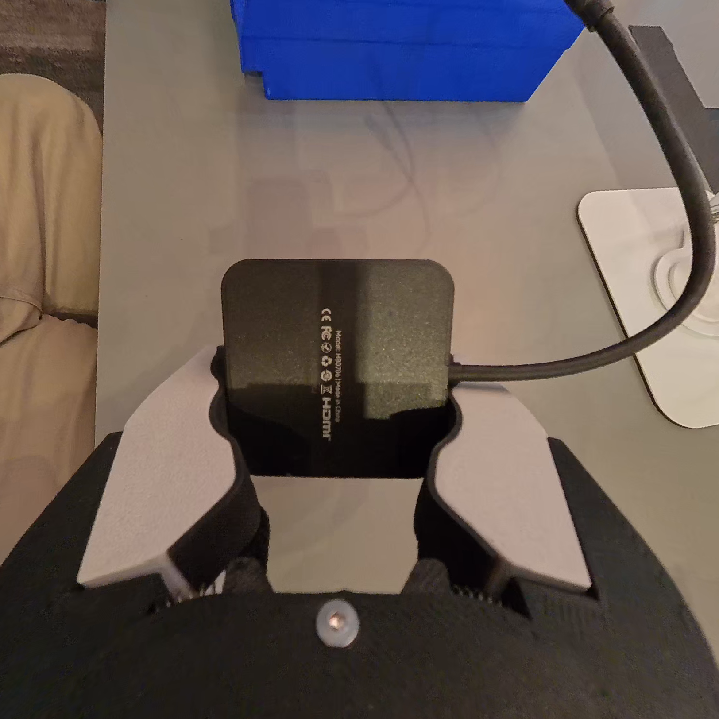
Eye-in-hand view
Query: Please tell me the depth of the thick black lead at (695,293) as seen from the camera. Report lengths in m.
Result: Roughly 0.110 m.
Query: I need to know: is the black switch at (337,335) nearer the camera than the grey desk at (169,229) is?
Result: Yes.
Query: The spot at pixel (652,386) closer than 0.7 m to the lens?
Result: Yes.
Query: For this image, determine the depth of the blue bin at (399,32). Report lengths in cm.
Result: Roughly 29.7 cm.
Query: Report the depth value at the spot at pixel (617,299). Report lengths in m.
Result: Roughly 0.325 m.
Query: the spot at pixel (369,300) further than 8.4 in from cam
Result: No.
